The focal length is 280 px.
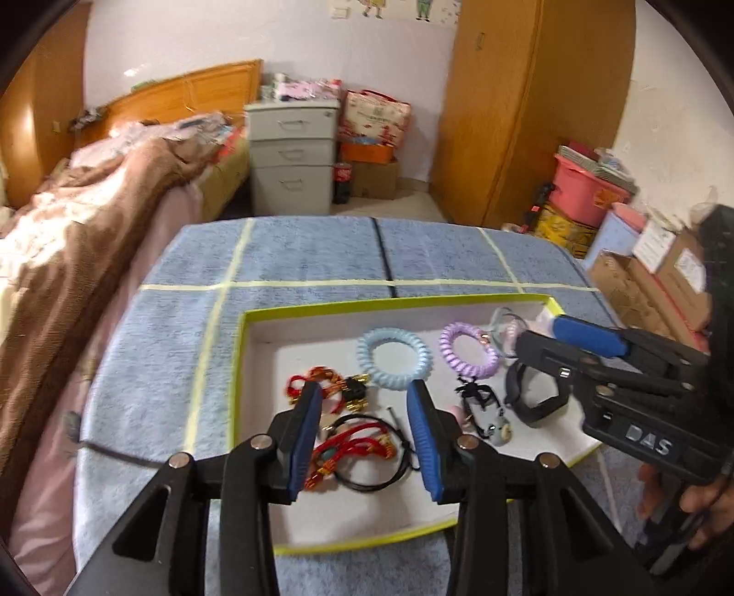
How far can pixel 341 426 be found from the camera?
0.537 ft

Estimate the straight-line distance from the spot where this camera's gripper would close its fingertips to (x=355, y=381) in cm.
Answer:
4.7

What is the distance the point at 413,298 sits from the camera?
0.209m

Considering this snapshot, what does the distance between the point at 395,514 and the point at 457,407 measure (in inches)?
3.11

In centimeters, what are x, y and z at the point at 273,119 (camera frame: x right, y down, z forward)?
(-37.0, -81.5, 92.3)

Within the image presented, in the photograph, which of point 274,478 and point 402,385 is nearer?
point 274,478

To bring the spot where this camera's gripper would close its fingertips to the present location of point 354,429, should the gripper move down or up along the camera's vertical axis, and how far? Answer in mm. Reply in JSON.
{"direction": "down", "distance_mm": 30}

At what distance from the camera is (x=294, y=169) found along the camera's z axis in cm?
113.0

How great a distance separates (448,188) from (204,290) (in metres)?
1.404

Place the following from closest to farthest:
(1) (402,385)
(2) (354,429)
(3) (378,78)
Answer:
(2) (354,429) < (1) (402,385) < (3) (378,78)

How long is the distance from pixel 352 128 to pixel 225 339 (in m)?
1.460

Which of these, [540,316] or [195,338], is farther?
[540,316]

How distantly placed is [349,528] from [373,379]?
0.329 ft

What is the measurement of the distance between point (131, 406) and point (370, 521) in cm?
18.1

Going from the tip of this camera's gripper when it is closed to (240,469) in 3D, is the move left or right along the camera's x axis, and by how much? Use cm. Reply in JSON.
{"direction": "left", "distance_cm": 3.2}

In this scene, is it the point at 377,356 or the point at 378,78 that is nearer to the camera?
the point at 377,356

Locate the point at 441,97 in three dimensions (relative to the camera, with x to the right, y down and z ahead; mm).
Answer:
(460, -1282, 1244)

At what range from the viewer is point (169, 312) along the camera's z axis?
0.213 metres

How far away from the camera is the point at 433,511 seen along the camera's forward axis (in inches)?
5.24

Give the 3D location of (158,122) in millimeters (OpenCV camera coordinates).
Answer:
(-1199, -1136, 1024)

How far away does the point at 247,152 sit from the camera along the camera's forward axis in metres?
1.018

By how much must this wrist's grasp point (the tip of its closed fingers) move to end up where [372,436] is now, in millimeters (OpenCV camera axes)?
(6, 40, 33)

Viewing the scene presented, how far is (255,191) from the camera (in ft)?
3.858

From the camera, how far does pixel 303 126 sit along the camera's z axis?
0.971m

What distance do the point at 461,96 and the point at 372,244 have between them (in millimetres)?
1336

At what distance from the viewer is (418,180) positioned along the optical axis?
1.659m

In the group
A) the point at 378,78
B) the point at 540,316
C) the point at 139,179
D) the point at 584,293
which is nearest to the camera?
the point at 540,316
